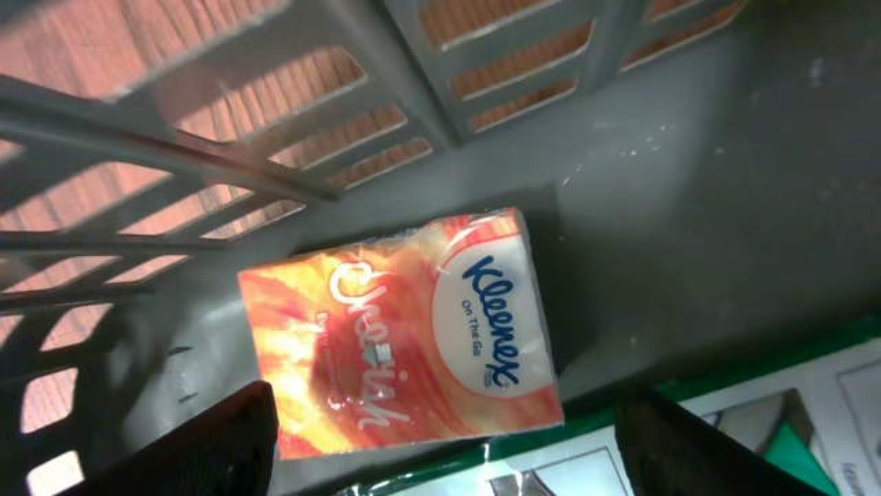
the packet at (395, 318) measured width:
5 cm
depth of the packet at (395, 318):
11 cm
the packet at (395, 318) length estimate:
7 cm
